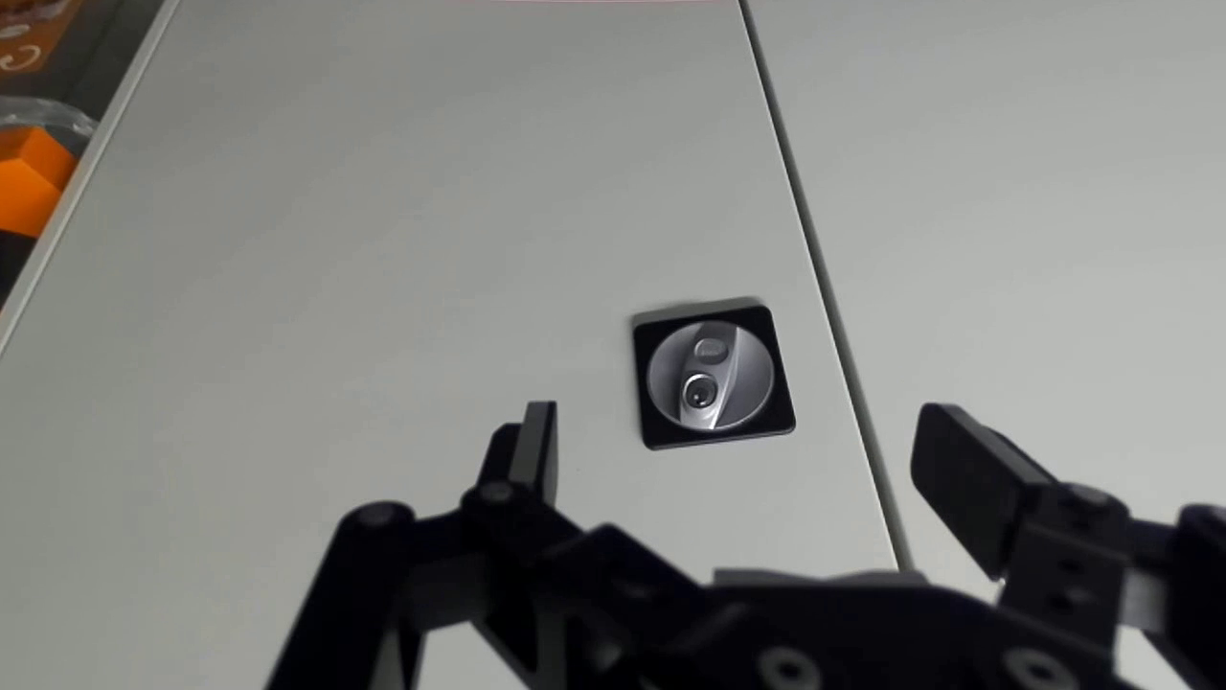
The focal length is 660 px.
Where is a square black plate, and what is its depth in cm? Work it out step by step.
Position in the image: (666, 434)
Edge pixels: (637, 386), (783, 367)
Size in the image = sqrt((783 - 637)^2 + (386 - 367)^2) = 147 px
Physical size: about 8.7 cm
Depth = focal length * physical size / size in the image = 660 * 8.7 / 147 = 39.1 cm
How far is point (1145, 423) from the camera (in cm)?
33.5
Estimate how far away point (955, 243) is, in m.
0.409
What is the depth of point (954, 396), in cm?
36.1
